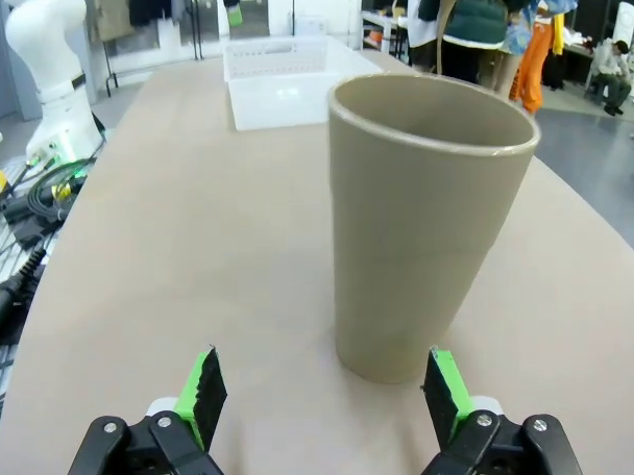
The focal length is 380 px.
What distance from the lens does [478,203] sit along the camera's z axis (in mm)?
121

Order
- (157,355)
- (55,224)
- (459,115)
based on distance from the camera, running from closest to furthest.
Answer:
(459,115) < (157,355) < (55,224)

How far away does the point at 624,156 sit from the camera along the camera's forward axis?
8.895ft

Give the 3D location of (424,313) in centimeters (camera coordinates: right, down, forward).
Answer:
(4.9, 3.4, 16.6)

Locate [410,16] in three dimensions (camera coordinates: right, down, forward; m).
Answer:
(0.566, -1.367, 1.999)

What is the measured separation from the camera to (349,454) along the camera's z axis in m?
0.183

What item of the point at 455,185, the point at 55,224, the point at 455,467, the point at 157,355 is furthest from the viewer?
the point at 55,224

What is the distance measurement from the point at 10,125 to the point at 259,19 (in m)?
3.030

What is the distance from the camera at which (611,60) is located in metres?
3.522

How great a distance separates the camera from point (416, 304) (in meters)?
0.160

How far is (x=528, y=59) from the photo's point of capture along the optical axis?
223.0 cm

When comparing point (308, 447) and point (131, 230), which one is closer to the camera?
point (308, 447)

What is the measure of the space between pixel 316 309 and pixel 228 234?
11.2cm

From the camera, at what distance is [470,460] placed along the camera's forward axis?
0.241 feet

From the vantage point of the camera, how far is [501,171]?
4.49 inches

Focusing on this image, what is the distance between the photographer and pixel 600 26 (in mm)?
4006

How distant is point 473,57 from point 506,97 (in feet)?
1.608

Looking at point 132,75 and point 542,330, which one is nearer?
point 542,330

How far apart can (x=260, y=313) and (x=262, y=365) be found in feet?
0.141

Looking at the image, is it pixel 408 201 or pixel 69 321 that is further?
pixel 69 321

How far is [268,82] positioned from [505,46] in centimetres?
194.1

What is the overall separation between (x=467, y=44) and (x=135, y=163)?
170.8 cm

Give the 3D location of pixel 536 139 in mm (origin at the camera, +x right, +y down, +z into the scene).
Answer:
(82, -38, 122)
